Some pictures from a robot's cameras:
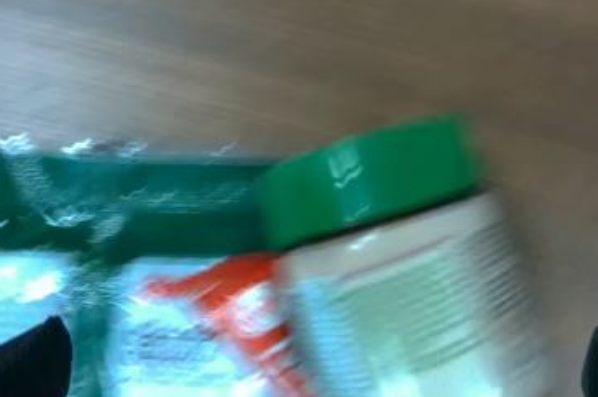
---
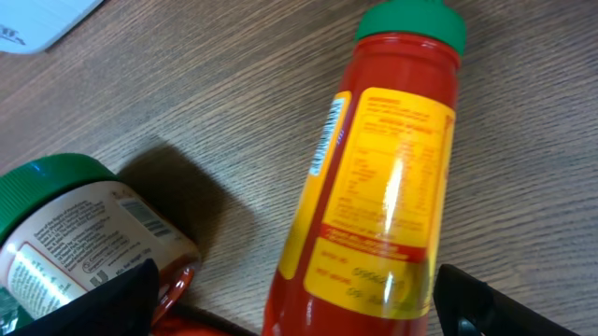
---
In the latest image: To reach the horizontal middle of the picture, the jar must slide right.
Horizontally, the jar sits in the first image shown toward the right.
